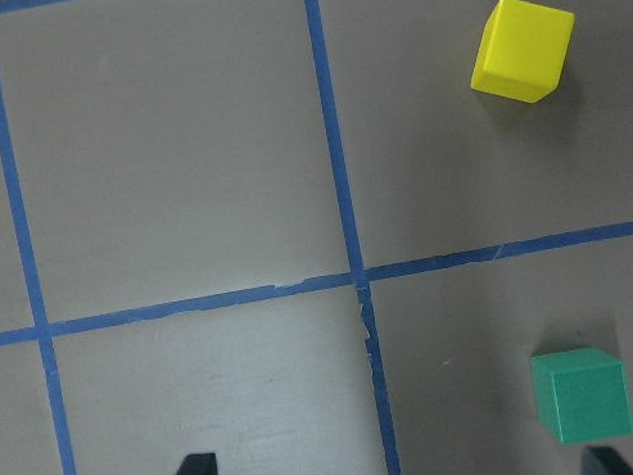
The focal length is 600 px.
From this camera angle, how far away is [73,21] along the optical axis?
442mm

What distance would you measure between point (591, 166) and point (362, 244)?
17.4cm

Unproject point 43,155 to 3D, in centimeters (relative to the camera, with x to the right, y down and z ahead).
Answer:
(-19.9, -5.9, 44.6)

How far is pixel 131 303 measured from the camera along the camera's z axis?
1.456 ft

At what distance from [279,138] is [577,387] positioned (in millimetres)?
264

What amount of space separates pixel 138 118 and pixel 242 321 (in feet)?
0.543

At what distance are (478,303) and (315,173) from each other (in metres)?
0.152

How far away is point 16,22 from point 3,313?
212mm

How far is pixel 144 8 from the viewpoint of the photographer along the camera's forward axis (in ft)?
1.440

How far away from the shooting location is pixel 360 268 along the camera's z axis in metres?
0.432

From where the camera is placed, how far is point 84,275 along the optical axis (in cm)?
44.6

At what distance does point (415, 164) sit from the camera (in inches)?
16.87

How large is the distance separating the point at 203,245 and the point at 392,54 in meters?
0.194

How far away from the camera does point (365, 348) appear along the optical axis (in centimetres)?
43.3

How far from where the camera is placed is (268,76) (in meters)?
0.434

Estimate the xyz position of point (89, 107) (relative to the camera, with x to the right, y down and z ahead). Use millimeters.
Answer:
(-164, -94, 443)

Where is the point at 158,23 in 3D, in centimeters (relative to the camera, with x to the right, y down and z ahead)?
(-11.3, -15.4, 43.9)

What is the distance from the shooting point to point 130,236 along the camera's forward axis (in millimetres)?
443
